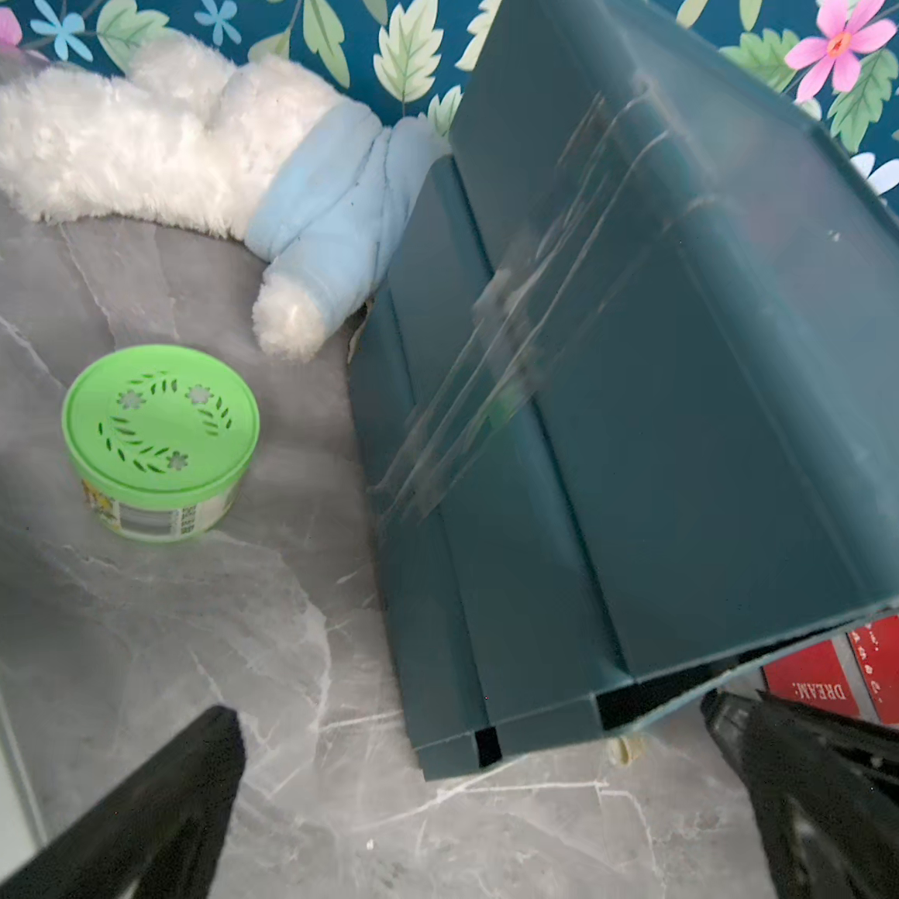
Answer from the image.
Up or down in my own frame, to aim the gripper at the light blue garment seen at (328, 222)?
up
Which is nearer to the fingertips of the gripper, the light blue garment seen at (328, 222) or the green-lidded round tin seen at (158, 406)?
the green-lidded round tin
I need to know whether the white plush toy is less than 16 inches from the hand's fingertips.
yes
